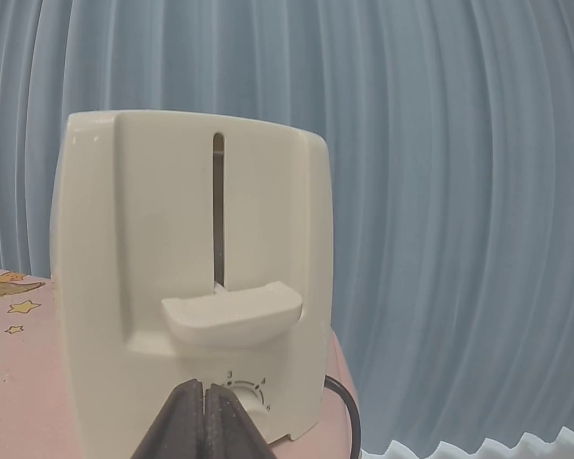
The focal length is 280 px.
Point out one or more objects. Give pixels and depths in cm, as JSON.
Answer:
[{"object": "lever", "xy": [232, 313], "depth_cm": 8.6}, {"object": "toaster", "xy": [191, 261], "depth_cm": 9.3}]

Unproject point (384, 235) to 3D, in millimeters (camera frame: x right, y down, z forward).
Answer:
(276, 16, 812)

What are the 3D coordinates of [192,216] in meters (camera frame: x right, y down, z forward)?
(-0.032, -0.005, 0.093)

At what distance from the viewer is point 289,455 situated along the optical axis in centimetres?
12.5

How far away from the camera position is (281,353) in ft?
0.38

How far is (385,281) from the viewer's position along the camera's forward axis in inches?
32.65

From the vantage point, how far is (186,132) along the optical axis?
92 mm

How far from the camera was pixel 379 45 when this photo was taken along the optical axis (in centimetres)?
74.0

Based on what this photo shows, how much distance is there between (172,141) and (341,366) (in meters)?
0.24

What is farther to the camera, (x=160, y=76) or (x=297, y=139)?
(x=160, y=76)

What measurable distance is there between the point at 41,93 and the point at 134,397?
1275 mm

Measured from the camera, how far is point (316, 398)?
14.1cm

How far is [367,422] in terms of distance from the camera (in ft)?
2.90

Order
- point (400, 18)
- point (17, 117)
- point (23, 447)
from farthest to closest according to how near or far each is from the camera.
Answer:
point (17, 117) → point (400, 18) → point (23, 447)

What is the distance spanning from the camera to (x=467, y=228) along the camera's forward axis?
2.542ft

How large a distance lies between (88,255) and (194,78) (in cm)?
88.2

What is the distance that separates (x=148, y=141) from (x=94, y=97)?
1.08 meters
